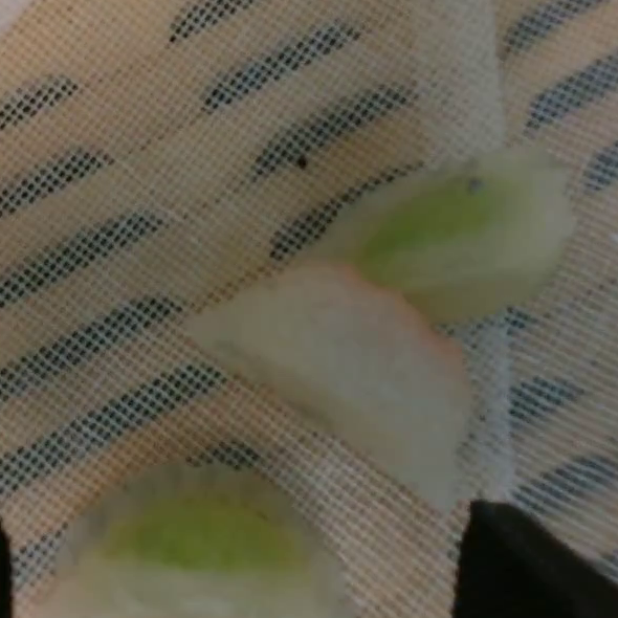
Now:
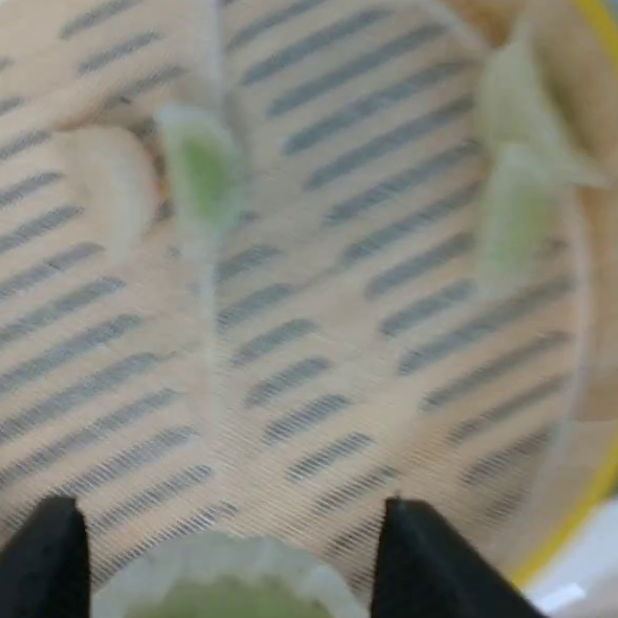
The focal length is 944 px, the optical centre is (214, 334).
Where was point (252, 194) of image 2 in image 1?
[559, 344]
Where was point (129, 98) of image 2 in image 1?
[303, 156]
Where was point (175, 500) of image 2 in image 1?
out of view
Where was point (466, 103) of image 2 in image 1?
out of view
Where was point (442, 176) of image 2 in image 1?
out of view
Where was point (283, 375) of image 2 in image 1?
out of view
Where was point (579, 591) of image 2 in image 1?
out of view
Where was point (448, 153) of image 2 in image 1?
out of view
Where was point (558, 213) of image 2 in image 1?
out of view
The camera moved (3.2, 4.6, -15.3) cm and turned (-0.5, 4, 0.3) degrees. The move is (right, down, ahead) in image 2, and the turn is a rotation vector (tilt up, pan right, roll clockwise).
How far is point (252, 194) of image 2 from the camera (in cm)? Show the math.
Same point in image 1: (559, 344)
Lens distortion: small
With the camera's turn undone = (559, 344) rotated by (0.5, -4, -0.3) degrees = (486, 334)
Disparity in x = 486 - 252 = 234 px
Pixels from centre = 486 - 214 = 272 px
Depth = (focal length * move right - pixels from centre * move ahead) / disparity = (944 * 3.2 - 272 * (-15.3)) / 234 = (3020.8 - (-4161.6)) / 234 = 7182.4 / 234 = 30.7 cm
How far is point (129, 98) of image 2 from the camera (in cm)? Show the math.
Same point in image 1: (303, 156)
Lens distortion: small
With the camera's turn undone = (303, 156) rotated by (0.5, -4, -0.3) degrees = (236, 148)
Disparity in x = 236 - 129 = 107 px
Pixels from centre = 236 - 214 = 22 px
Depth = (focal length * move right - pixels from centre * move ahead) / disparity = (944 * 3.2 - 22 * (-15.3)) / 107 = (3020.8 - (-336.6)) / 107 = 3357.4 / 107 = 31.4 cm
